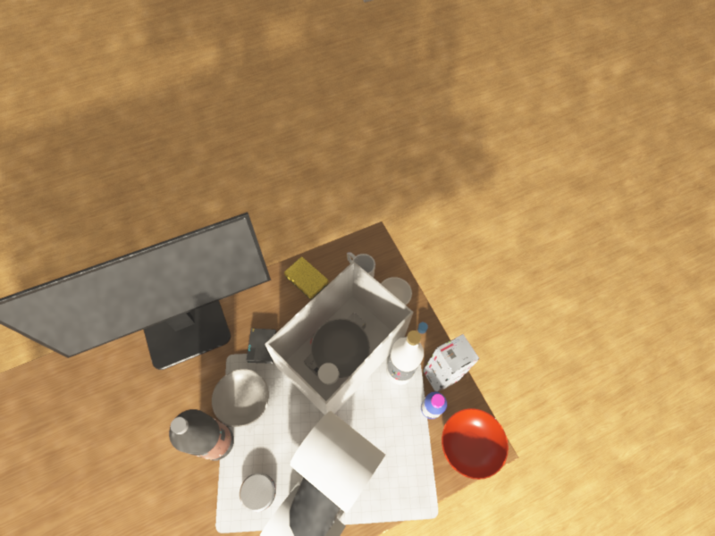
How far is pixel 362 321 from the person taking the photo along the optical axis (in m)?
1.313

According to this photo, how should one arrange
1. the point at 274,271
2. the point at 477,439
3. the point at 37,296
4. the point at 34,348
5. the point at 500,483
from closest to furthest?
the point at 37,296
the point at 477,439
the point at 274,271
the point at 500,483
the point at 34,348

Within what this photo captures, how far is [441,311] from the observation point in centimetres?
230.8

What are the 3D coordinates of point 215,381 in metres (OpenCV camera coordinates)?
(-0.384, 0.309, 1.273)

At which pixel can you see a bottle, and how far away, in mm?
(405, 358), 1095 mm

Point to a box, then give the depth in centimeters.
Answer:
[450,363], 108.0 centimeters

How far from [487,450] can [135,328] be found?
950 millimetres

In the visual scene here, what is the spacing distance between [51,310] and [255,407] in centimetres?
53.1

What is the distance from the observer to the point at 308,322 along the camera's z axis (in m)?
1.231

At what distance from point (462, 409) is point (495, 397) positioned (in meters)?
0.963

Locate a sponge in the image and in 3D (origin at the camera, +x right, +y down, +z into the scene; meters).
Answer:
[306,278], at (-0.152, 0.030, 1.388)

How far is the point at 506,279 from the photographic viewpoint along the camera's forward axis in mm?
2393

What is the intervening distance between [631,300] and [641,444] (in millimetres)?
692

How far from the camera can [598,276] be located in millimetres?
2412

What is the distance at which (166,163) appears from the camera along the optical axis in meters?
2.665

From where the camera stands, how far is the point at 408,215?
2.548 meters

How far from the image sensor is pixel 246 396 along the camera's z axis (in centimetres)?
125.4

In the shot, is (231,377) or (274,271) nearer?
(231,377)

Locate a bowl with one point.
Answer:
(340, 346)

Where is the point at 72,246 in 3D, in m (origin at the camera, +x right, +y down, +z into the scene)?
(-1.466, -0.113, 2.421)

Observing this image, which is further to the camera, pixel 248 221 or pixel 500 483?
pixel 500 483
